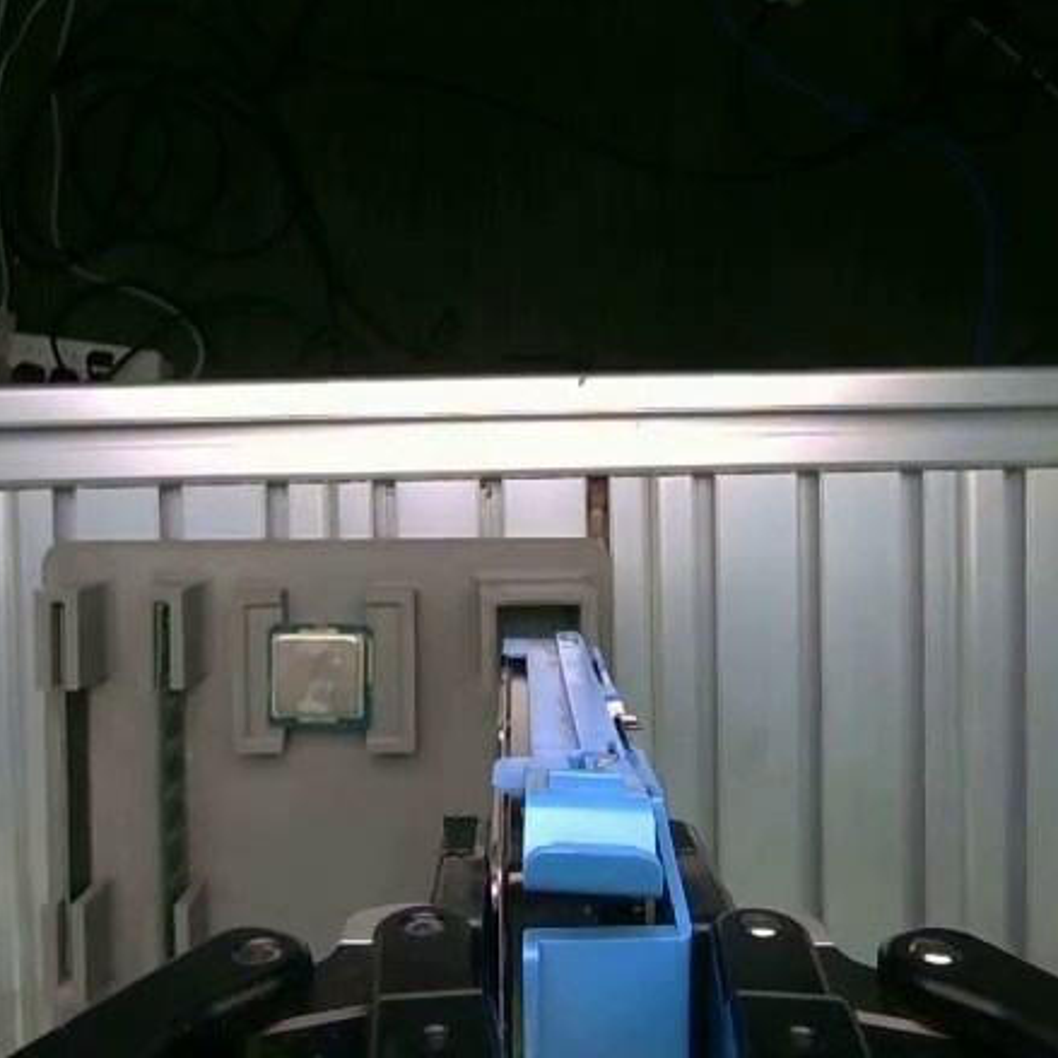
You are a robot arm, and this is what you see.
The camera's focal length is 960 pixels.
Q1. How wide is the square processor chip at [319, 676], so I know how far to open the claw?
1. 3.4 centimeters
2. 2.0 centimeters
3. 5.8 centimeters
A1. 1. 3.4 centimeters

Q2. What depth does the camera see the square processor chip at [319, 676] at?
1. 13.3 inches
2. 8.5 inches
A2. 1. 13.3 inches

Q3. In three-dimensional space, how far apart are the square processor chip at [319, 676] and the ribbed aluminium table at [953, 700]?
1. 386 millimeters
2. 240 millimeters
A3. 2. 240 millimeters

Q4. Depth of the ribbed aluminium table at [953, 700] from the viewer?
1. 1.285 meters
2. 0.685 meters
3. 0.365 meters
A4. 3. 0.365 meters

